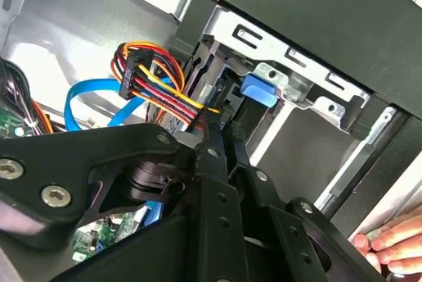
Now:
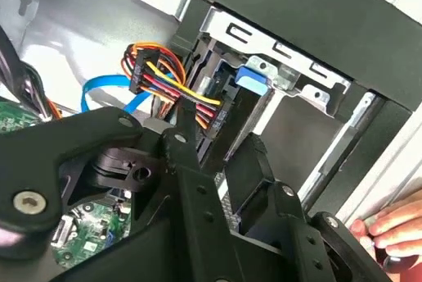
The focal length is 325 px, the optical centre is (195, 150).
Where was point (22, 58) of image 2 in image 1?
[7, 57]
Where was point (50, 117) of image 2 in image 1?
[36, 122]
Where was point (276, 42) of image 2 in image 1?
[290, 48]
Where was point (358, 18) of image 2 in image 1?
[384, 23]
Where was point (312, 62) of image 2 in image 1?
[329, 72]
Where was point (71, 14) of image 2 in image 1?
[62, 10]
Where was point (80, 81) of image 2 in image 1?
[71, 83]
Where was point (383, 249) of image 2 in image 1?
[386, 265]
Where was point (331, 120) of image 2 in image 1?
[345, 136]
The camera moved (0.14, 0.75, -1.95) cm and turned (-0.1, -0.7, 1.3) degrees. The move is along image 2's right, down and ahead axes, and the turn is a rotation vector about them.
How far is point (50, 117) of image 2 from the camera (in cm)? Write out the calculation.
In image 1: (36, 122)
Lens distortion: small
Without the rotation = (36, 122) rotated by (0.1, 0.7, -1.3) degrees = (40, 125)
Disparity in x = 40 - 50 = -10 px
Pixels from centre = 40 - 195 = -155 px
Depth = (focal length * move right - pixels from centre * move ahead) / disparity = (325 * 0.14 - (-155) * (-1.95)) / (-10) = (45.5 - 302.25) / (-10) = -256.75 / (-10) = 25.7 cm
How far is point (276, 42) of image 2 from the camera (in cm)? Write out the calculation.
In image 1: (290, 48)
Lens distortion: small
Without the rotation = (290, 48) rotated by (0.1, 0.7, -1.3) degrees = (292, 45)
Disparity in x = 292 - 276 = 16 px
Pixels from centre = 292 - 195 = 97 px
Depth = (focal length * move right - pixels from centre * move ahead) / disparity = (325 * 0.14 - 97 * (-1.95)) / 16 = (45.5 - (-189.15)) / 16 = 234.65 / 16 = 14.7 cm
